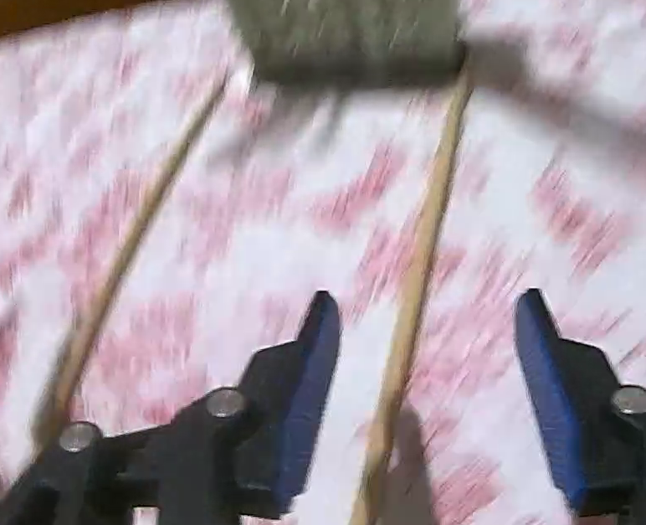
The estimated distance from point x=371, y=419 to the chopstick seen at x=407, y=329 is 3.7 centimeters.
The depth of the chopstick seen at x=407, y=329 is 18.6 centimeters.
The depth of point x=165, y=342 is 21.1 centimeters.
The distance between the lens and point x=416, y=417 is 16.8 centimeters.
